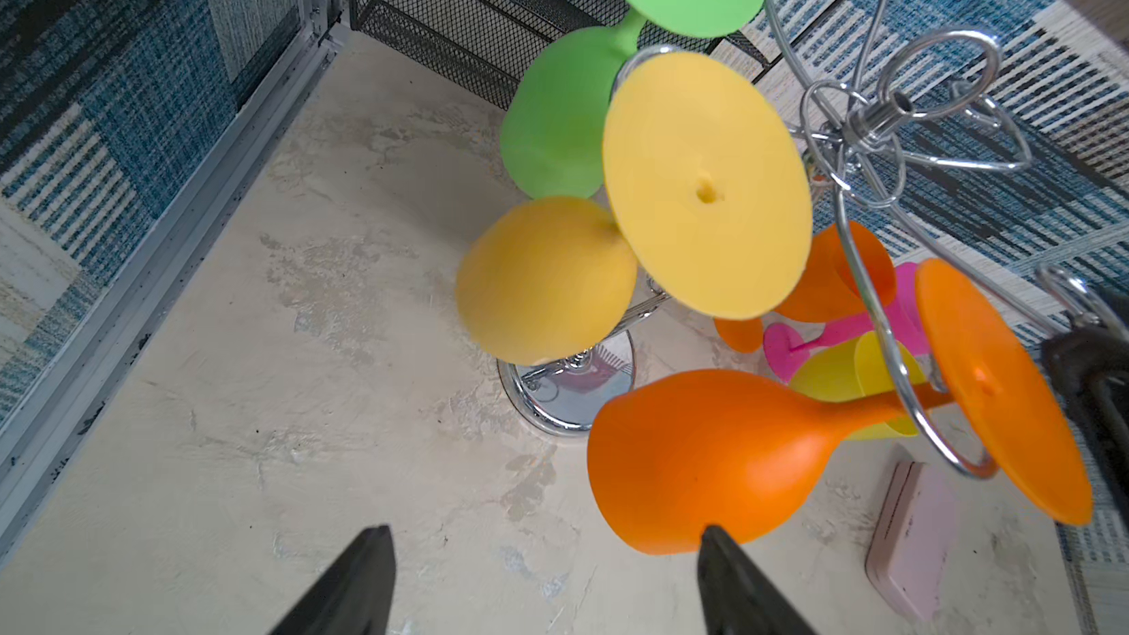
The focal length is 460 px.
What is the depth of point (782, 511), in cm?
17.7
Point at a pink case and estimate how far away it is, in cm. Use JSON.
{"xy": [919, 510], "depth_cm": 53.1}
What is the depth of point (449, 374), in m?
0.42
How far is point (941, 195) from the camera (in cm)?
57.3
